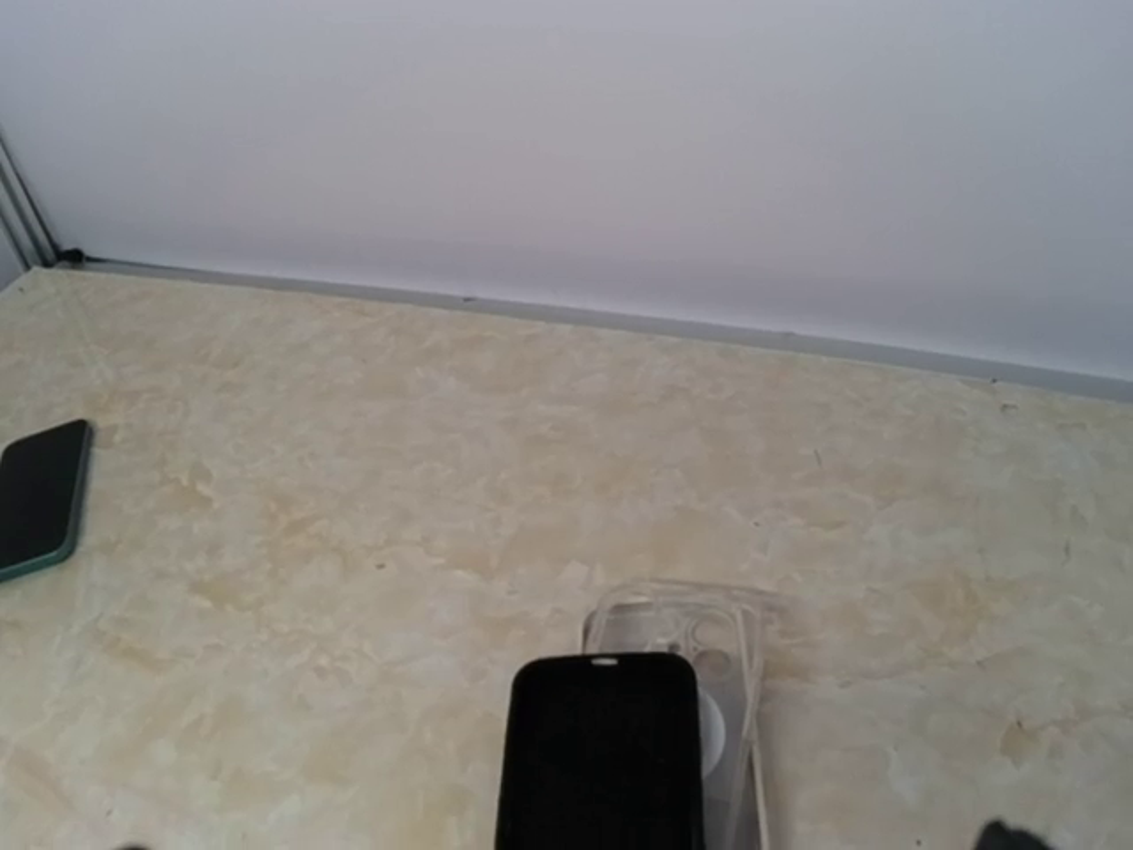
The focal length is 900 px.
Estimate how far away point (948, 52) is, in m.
0.437
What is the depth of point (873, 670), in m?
0.378
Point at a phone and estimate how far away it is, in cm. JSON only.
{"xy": [604, 726], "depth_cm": 34.6}
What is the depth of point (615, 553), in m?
0.453
